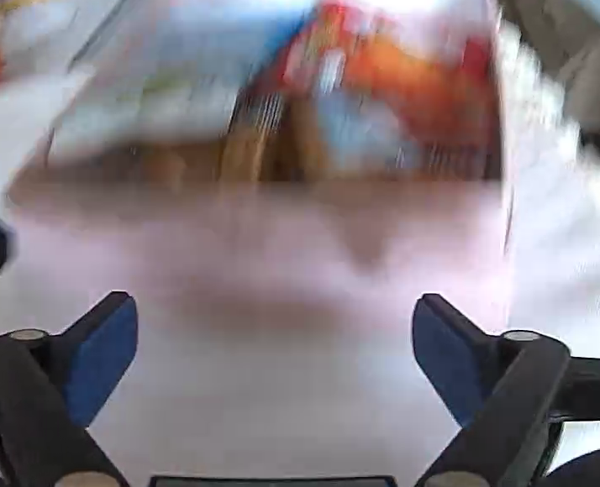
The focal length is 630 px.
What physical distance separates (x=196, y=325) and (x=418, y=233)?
98 mm

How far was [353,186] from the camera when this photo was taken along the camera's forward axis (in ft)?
0.667

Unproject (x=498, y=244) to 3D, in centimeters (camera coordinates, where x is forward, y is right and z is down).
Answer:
(18.6, 6.1, 0.1)

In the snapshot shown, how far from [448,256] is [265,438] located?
89 mm

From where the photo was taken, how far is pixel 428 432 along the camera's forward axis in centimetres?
20.3

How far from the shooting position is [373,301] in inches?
8.29

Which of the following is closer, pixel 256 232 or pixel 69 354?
pixel 69 354

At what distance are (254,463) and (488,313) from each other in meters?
0.095

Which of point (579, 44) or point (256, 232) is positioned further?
point (579, 44)

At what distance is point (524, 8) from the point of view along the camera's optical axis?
1136 mm

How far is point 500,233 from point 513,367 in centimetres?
10.0

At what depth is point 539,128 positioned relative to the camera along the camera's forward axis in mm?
294

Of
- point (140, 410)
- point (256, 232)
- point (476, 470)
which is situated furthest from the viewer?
point (140, 410)

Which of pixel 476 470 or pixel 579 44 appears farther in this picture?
pixel 579 44

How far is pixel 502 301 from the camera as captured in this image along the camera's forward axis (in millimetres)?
204

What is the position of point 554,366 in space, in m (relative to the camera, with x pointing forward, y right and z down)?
(0.088, 0.038, 0.019)

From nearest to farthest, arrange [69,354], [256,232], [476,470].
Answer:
[476,470] → [69,354] → [256,232]

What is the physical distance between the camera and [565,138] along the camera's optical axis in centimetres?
28.6

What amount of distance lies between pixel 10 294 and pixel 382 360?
0.601ft

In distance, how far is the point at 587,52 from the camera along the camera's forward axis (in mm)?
583

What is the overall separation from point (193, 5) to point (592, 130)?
49.0 cm

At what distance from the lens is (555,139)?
11.27 inches

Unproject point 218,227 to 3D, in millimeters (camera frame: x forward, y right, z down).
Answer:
(201, -26, -5)
